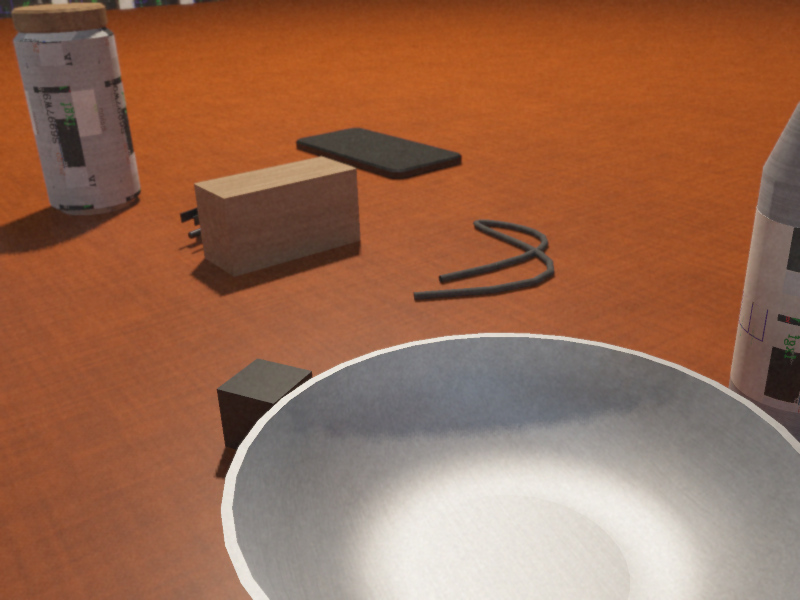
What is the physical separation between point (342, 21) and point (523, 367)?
173.3 cm

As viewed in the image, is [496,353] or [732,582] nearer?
[732,582]

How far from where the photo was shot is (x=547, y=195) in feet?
1.973

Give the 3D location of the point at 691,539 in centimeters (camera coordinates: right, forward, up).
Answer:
(9.0, 24.7, -7.4)

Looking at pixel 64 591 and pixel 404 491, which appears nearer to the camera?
pixel 64 591

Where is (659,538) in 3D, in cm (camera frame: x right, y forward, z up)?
(8.2, 25.4, -7.6)

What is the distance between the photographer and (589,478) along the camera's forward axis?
0.281 meters

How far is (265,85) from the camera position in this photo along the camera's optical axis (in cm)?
109.8

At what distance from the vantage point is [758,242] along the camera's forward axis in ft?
0.958

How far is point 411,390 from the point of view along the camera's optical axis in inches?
11.78

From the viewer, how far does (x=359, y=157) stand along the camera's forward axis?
691 millimetres

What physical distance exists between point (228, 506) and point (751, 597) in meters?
0.143

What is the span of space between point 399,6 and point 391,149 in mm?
1658

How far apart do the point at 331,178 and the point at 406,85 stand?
1.975ft

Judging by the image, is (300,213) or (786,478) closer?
(786,478)

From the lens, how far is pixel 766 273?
289mm

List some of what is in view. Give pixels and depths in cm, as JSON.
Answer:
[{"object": "jar", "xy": [77, 106], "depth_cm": 55.9}]

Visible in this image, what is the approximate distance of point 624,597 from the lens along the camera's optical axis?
23.4 cm
